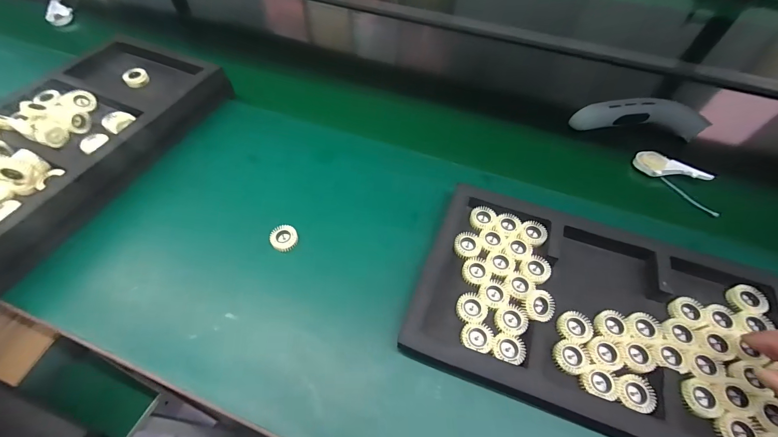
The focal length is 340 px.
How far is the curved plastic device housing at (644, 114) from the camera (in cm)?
51.7
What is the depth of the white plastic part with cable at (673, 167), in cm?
46.0
